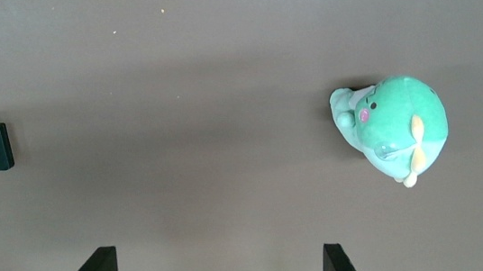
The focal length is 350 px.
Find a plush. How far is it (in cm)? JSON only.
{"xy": [392, 119], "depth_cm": 38.8}
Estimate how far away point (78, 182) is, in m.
0.62
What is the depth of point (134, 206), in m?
0.63
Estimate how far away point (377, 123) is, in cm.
39.9
